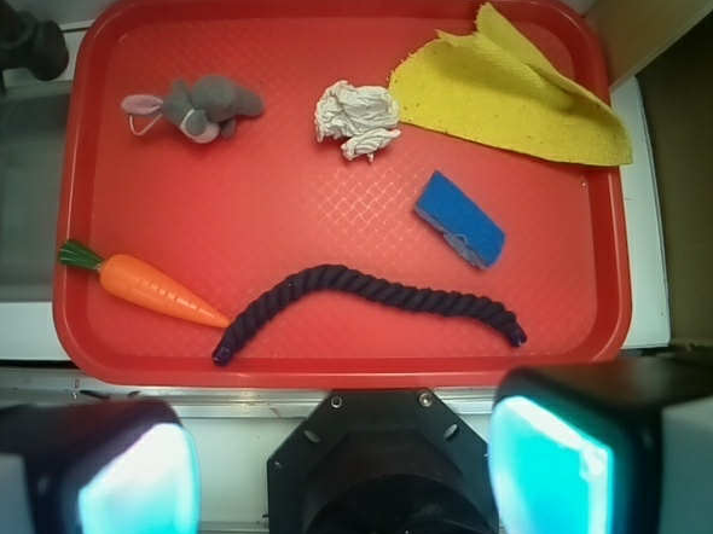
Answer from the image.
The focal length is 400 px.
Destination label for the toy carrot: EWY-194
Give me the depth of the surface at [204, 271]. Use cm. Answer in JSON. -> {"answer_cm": 27.7}
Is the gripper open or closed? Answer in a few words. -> Open
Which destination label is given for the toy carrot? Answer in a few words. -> EWY-194
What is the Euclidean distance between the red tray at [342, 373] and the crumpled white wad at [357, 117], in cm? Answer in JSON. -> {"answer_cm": 16.5}
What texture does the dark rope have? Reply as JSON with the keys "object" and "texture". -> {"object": "dark rope", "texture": "twisted"}
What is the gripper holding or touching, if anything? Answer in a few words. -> Nothing
